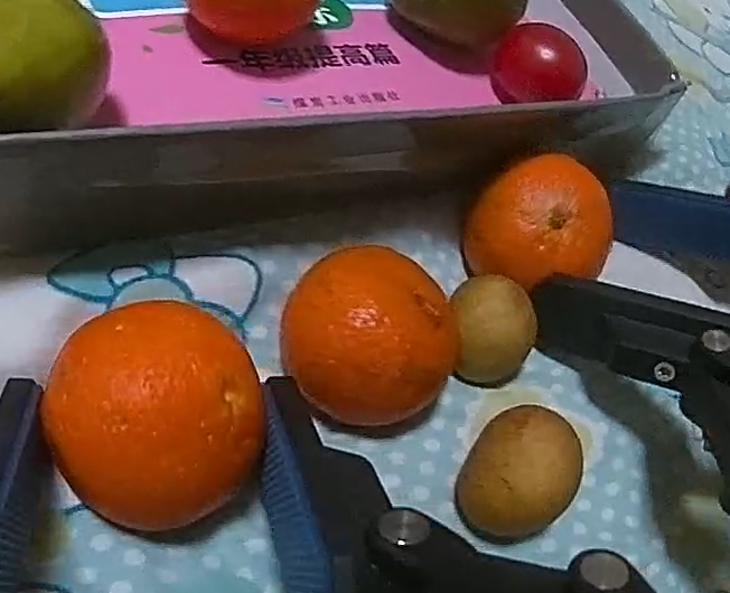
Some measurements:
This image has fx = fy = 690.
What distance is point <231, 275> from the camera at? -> 0.14m
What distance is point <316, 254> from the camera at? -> 0.16m
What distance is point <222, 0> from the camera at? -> 0.15m
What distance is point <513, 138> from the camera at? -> 0.17m
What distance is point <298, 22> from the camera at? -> 0.17m
